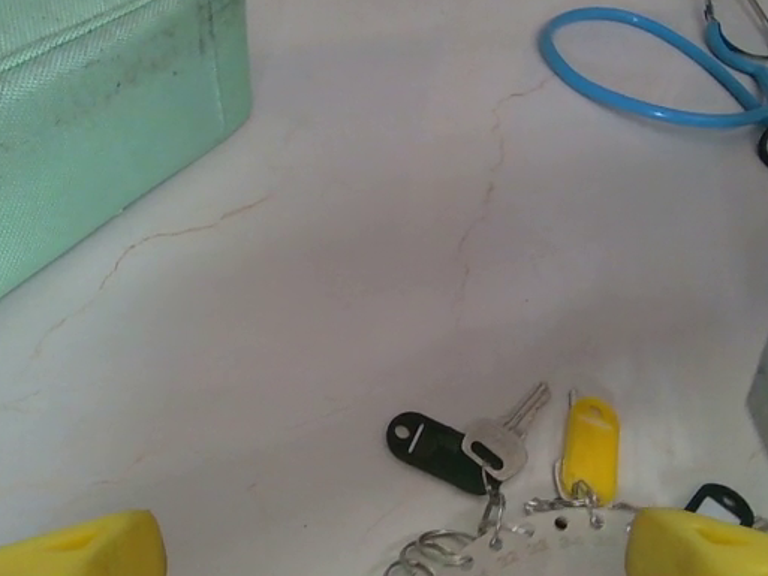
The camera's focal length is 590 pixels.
- how far is the black-tagged key at (433, 448) away from the gripper tips
Round it. Reply in plain English.
- About 5 in from the black-tagged key at (433, 448).
- In image terms, is the yellow tag at (593, 442) left of the end effector?
- No.
- What's the camera depth reading for the yellow tag at (593, 442)? Round it. Reply in plain English.
- The yellow tag at (593, 442) sits about 9 in away.
